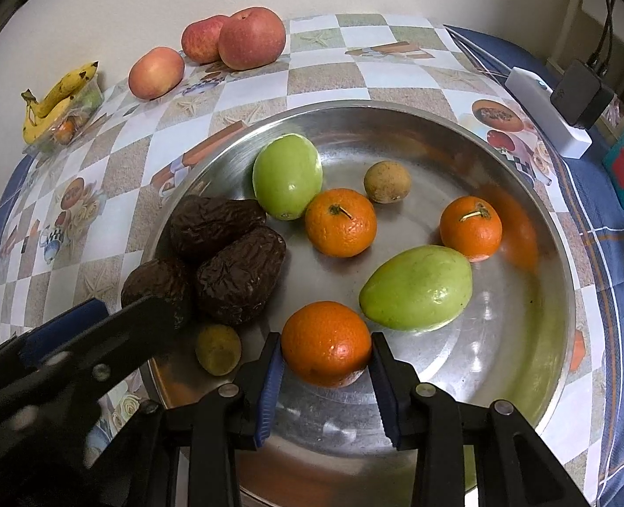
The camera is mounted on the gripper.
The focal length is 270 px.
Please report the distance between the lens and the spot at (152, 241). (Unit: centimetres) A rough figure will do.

I'd say 13 cm.

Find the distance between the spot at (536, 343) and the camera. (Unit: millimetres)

102 mm from the camera.

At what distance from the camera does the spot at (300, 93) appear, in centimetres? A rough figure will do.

20 cm.

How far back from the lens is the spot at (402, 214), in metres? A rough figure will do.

0.16 m, roughly.

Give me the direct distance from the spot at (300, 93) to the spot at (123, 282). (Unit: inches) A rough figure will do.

Somewhere around 8 in.

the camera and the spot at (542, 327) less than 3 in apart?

Nope.

